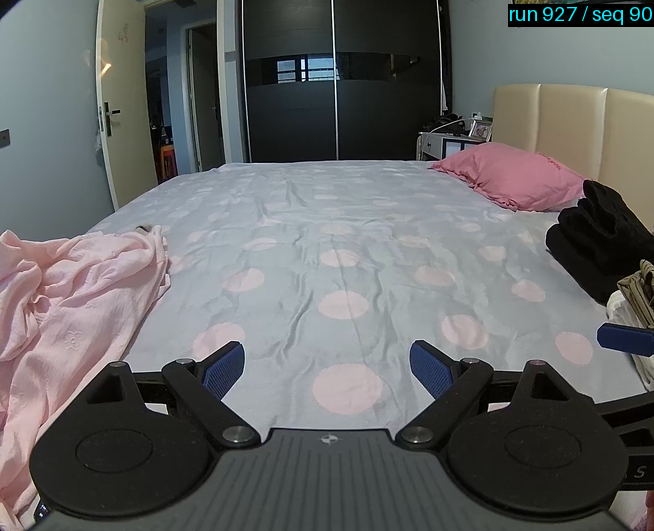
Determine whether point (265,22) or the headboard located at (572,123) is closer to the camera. The headboard located at (572,123) is the nearer one.
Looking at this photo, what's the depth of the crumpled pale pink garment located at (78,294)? 0.30 meters from the camera.
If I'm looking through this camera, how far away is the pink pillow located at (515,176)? 0.86 meters from the camera.
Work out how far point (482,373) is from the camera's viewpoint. Its depth is about 0.09 meters.
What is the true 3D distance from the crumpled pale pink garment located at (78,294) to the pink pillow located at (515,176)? It comes to 1.17 meters.
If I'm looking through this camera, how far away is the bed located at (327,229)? Estimated at 0.68 meters.
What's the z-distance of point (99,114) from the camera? 1.35 meters or so.
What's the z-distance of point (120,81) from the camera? It's 1.48 meters away.
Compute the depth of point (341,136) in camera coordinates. That's 2.17 meters.
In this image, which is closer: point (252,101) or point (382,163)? Going with point (382,163).
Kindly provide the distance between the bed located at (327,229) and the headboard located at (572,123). The distance is about 1.13 meters.
